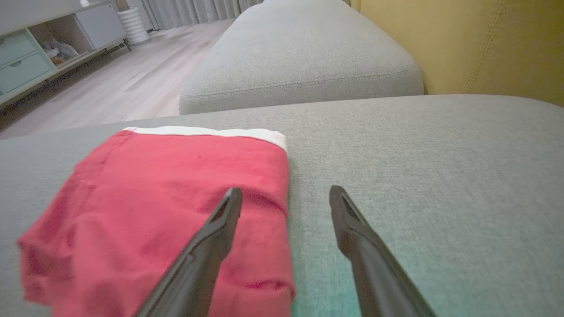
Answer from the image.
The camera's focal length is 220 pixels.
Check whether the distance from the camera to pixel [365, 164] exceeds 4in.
Yes

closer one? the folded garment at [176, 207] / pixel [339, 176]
The folded garment at [176, 207]

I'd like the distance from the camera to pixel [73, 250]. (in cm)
10.9cm

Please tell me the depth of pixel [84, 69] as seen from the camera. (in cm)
216.5cm

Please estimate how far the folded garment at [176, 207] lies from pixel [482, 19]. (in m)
0.500m

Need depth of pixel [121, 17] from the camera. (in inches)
94.1in

